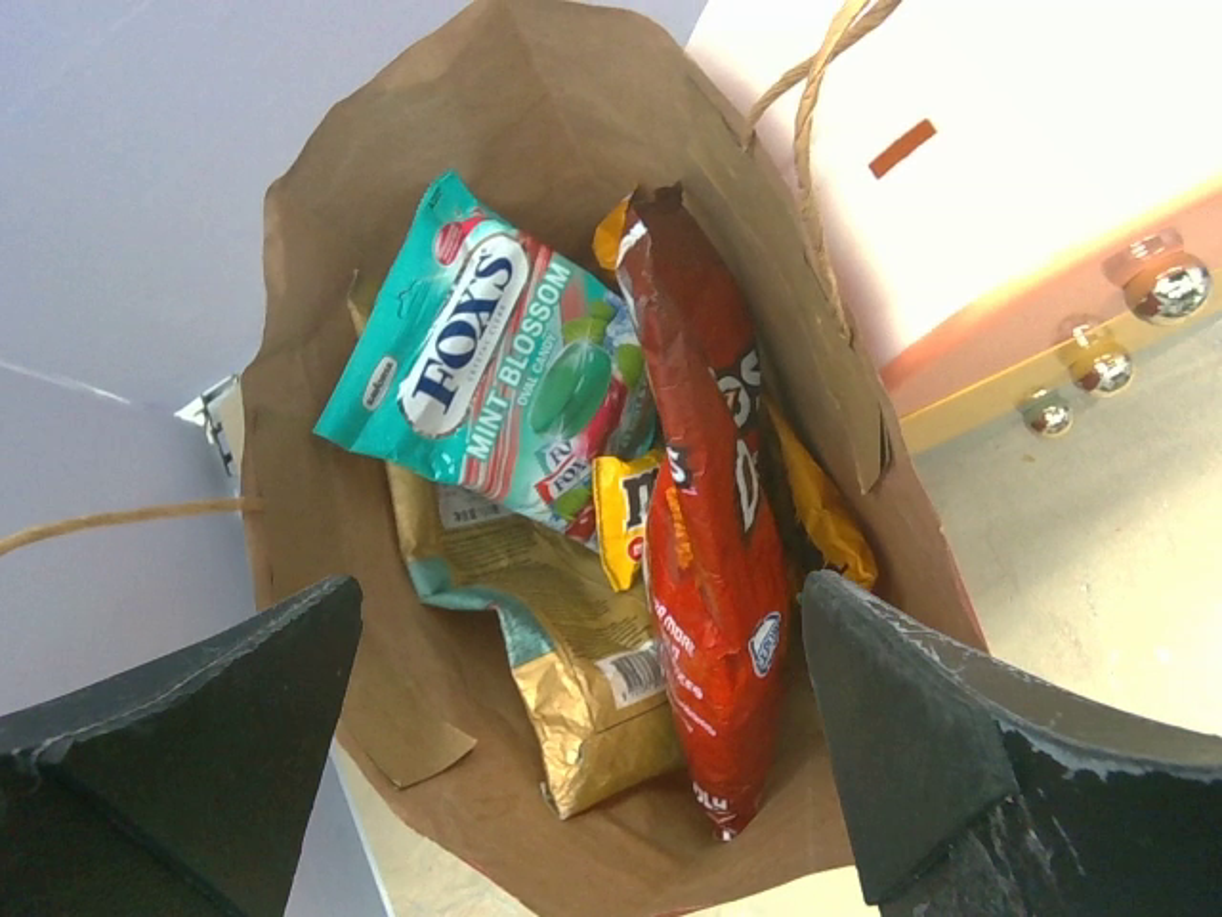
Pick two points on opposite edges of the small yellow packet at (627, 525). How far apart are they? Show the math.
Physical size ≈ 6.3 cm
Opposite edges: (627, 461), (627, 589)
Apparent size = 589 - 461 = 128 px
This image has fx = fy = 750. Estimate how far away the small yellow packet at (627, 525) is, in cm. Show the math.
Distance = focal length × physical size / apparent size = 750 × 6.3 / 128 = 36.9 cm
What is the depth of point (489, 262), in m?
0.331
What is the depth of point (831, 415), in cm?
25.8
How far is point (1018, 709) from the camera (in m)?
0.079
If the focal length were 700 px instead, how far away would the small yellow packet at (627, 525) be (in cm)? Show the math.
Distance = focal length × physical size / apparent size = 700 × 6.3 / 128 = 34.5 cm
